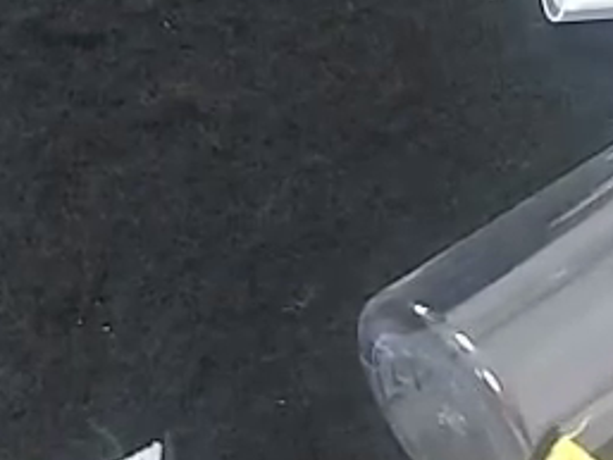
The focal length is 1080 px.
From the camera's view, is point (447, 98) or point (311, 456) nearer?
point (311, 456)

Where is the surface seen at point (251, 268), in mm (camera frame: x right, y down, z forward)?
(-9, 6, 184)

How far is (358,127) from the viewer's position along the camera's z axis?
200 mm

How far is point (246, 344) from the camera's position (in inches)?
6.99

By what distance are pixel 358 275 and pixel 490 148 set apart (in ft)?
0.120

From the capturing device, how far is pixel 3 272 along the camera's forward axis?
0.591 feet

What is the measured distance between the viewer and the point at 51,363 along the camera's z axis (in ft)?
0.567

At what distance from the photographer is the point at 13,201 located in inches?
7.35

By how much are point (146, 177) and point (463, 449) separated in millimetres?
76

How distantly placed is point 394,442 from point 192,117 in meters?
0.070

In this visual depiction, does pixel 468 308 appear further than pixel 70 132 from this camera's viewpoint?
No

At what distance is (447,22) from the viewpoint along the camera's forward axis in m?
0.214

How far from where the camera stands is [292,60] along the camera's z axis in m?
0.207

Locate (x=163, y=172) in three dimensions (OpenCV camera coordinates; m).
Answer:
(-0.025, -0.010, 0.192)

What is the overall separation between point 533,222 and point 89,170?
7.9cm

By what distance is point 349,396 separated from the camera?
6.87 inches

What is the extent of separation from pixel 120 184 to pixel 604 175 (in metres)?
0.081

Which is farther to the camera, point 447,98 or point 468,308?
point 447,98

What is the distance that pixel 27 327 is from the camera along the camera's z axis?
0.175 metres

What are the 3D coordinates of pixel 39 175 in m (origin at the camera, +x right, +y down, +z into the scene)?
(-0.046, -0.009, 0.190)

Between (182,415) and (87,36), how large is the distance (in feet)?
0.251
